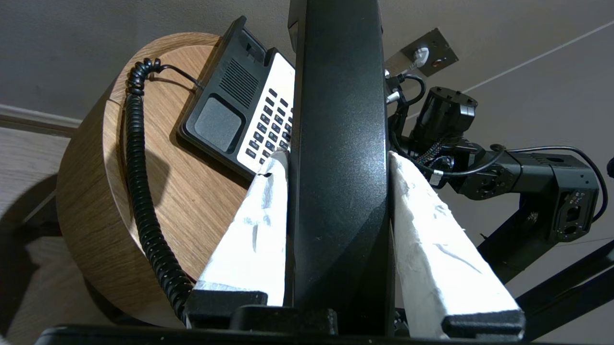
depth margin the spot at pixel (x=494, y=92) over the spot at pixel (x=73, y=108):
22.1 cm.
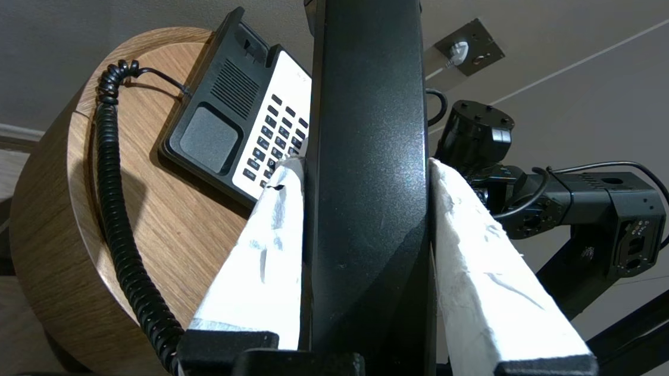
depth margin the spot at pixel (x=524, y=121) over the phone handset located at (x=366, y=149):
81.9 cm.
